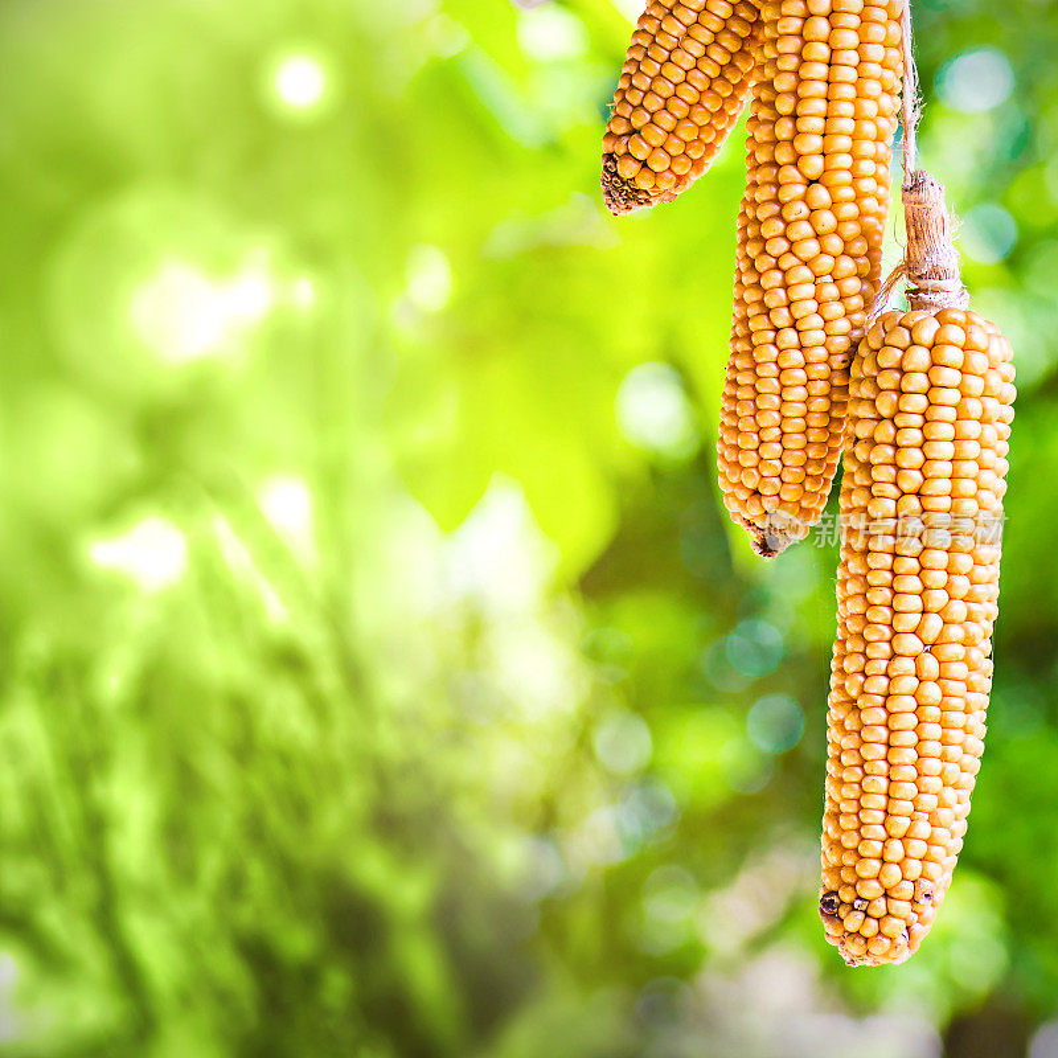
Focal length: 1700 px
Physically, the dried corn cob @ (913, 602) is about 21.8 centimetres in length.
Physically, the brown stalk tip @ (930, 246) is about 4.0 centimetres in length.
Along the camera's viewing axis, the dried corn cob @ (913, 602) is 47.7 centimetres out.
